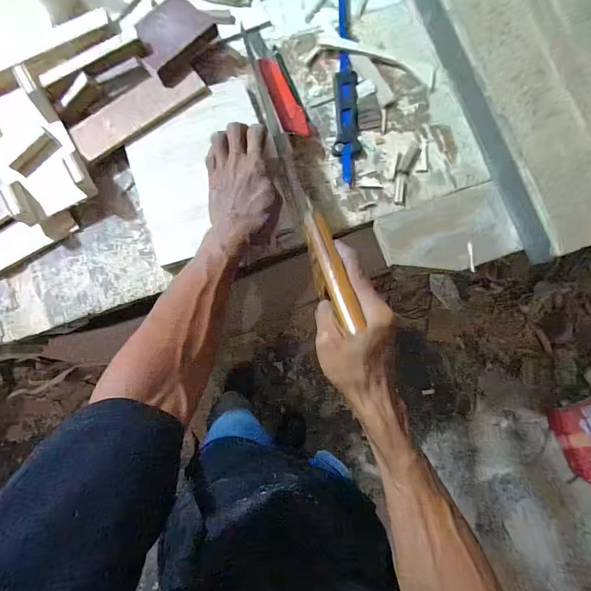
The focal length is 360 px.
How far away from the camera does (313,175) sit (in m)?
0.489

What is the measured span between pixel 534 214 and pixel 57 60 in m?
0.613

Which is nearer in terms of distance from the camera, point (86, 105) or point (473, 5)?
point (86, 105)

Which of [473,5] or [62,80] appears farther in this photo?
[473,5]

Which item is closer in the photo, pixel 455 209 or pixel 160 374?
pixel 160 374

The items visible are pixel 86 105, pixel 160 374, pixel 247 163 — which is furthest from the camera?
pixel 86 105

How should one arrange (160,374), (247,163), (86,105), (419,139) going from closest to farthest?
(160,374)
(247,163)
(86,105)
(419,139)

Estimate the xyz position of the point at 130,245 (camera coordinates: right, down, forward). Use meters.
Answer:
(-0.212, -0.063, 0.455)

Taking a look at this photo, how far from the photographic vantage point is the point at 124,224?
0.459 meters

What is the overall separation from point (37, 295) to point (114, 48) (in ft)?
1.038

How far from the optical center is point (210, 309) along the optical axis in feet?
1.068

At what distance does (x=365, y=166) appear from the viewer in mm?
499

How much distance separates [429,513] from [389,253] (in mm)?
303

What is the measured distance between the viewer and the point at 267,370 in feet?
4.139

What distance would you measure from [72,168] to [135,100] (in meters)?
0.126

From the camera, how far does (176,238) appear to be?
1.470ft

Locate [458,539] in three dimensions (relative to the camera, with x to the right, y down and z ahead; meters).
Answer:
(0.134, 0.201, 0.291)

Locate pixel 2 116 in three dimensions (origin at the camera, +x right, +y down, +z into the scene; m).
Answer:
(-0.362, -0.220, 0.442)

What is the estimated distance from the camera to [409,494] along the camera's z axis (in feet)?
0.990

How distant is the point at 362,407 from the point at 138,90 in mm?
462

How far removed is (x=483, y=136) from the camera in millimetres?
511

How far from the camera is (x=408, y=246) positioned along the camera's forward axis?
0.484 metres

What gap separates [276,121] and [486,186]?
0.947 feet
